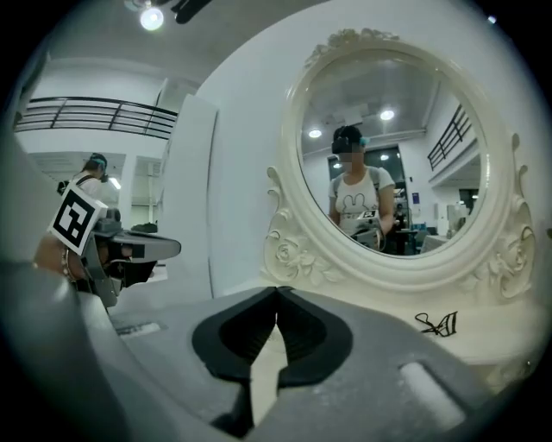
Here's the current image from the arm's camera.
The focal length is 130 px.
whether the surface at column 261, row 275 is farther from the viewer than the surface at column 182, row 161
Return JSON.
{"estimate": false}
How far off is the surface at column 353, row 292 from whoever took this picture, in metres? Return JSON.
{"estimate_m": 0.224}
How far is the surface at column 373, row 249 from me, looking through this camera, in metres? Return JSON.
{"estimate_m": 0.214}
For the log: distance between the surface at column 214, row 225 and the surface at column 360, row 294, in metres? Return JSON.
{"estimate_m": 0.696}
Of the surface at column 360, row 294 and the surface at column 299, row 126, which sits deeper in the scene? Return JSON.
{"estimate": "surface at column 299, row 126"}
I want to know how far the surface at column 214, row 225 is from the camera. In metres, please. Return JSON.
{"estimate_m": 0.669}
